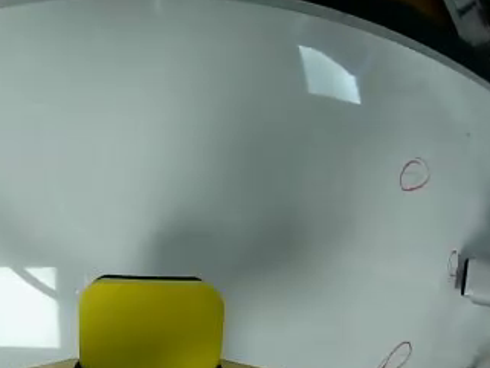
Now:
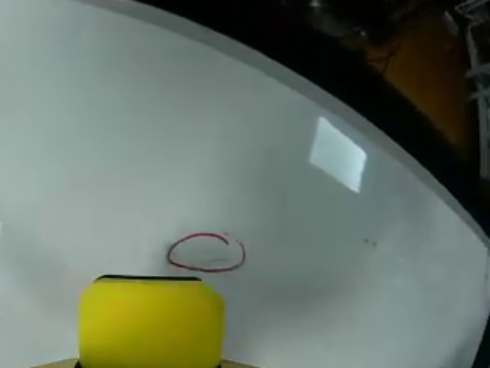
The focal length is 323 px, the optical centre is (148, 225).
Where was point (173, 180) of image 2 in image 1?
[384, 131]
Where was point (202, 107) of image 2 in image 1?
[372, 74]
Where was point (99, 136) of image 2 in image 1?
[337, 113]
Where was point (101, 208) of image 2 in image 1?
[361, 166]
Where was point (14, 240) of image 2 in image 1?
[320, 216]
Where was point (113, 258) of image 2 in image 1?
[379, 200]
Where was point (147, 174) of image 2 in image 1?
[372, 132]
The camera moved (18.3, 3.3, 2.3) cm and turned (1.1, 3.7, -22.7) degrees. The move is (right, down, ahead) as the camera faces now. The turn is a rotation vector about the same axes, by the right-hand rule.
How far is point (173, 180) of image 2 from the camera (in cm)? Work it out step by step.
In image 1: (384, 131)
Lens distortion: too large to triangulate
Estimated depth ≈ 19.9 cm
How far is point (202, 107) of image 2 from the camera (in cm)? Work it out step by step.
In image 1: (372, 74)
Lens distortion: too large to triangulate
Estimated depth ≈ 20.1 cm
